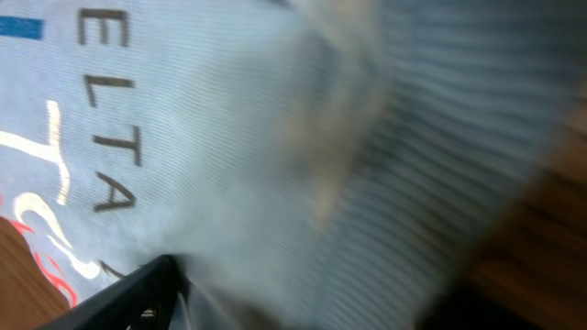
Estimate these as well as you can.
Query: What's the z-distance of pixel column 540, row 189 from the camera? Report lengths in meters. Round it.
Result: 0.08 m.
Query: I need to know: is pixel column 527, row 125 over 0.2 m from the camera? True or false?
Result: False.
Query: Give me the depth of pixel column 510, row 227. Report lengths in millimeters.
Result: 83 mm.
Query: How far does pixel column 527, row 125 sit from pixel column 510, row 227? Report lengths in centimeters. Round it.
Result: 3 cm.
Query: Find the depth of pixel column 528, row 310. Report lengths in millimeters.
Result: 84 mm.
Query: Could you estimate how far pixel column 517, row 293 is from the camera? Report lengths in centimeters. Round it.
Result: 8 cm.
